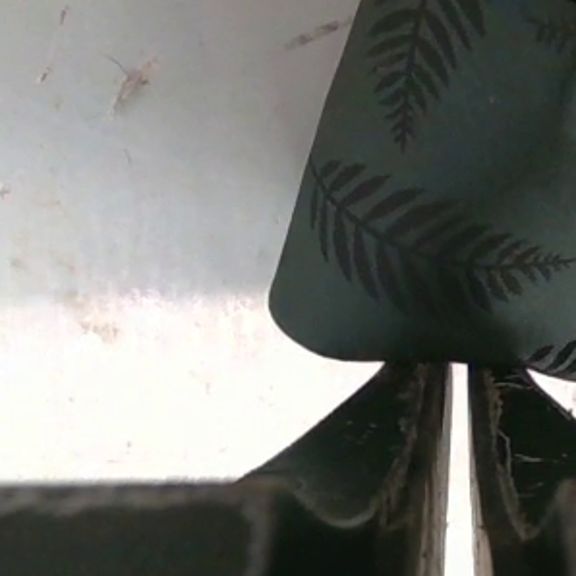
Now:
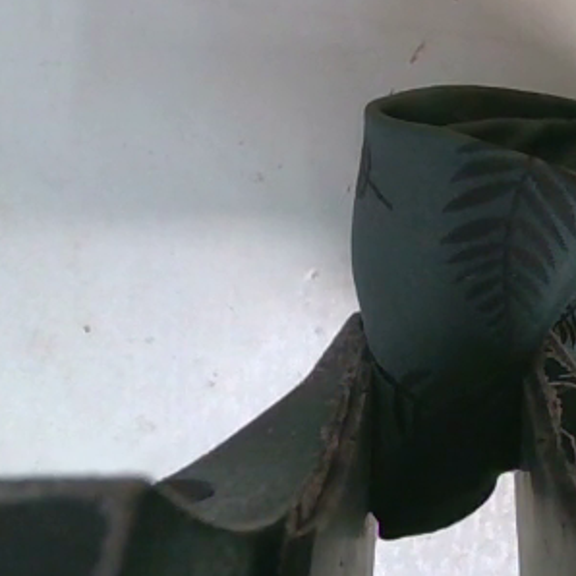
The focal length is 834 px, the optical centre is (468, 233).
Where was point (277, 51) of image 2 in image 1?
out of view
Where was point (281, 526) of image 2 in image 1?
on the gripper
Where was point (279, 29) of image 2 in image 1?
out of view
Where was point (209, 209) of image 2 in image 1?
out of view
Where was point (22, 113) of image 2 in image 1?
out of view
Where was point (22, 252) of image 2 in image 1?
out of view
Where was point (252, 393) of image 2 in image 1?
out of view
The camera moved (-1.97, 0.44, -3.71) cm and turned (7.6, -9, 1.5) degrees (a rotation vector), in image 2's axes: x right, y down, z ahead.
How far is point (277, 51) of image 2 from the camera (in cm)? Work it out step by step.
Same point in image 1: out of view, so can't triangulate
Depth ≈ 16.6 cm
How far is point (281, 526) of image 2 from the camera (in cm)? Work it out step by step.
Same point in image 1: it moves with the camera, so can't triangulate
Depth ≈ 6.3 cm
